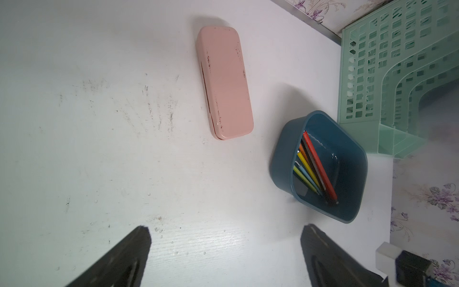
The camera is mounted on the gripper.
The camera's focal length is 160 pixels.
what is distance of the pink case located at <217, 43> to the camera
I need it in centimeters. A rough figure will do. Maybe 25 cm.
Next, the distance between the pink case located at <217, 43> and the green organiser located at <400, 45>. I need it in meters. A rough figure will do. I get 0.40 m.
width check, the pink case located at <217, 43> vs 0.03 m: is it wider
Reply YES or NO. YES.
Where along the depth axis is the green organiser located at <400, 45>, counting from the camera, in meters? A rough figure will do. Depth: 0.34 m.
